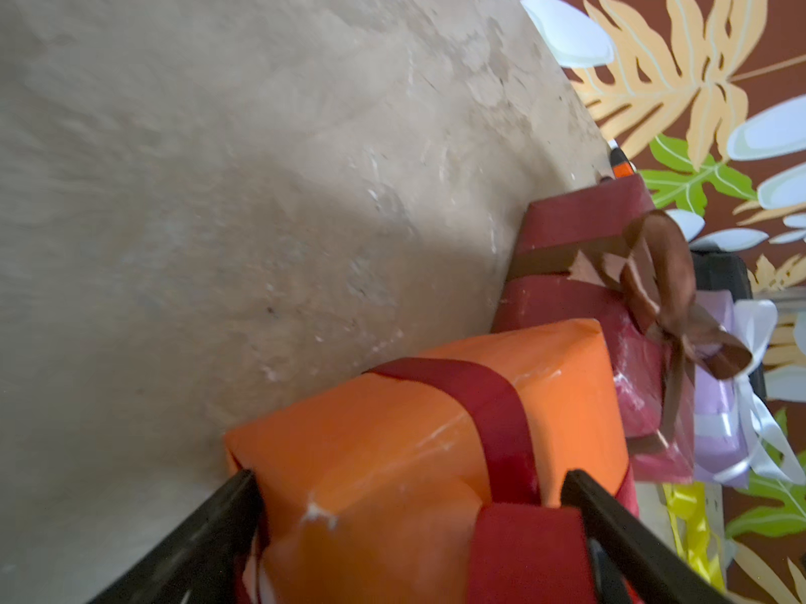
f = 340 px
Measured against the claw, the tied white bow at x=756, y=313 lies right.
To line up on the tied brown bow at x=642, y=262, the camera view shows the gripper should go up.
To bring the fingertips to the yellow ribbon at x=685, y=496, the gripper must move 11.4 inches right, 9.9 inches down and 6.7 inches forward.
In this image, the depth of the tied brown bow at x=642, y=262 is roughly 6.2 inches.
Along the tool axis, the tied white bow at x=756, y=313 sits beyond the tool tip by 9.2 inches.
